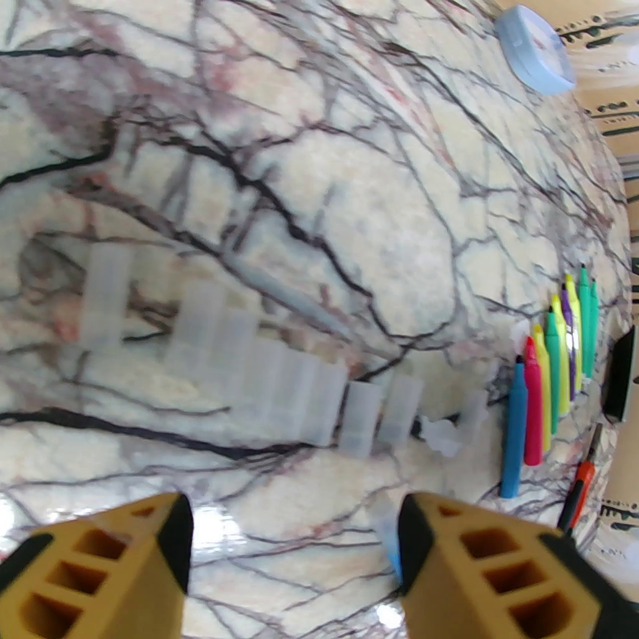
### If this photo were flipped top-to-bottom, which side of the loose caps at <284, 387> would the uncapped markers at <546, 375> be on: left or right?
Right

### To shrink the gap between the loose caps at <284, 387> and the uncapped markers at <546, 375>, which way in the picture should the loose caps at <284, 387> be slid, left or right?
Right

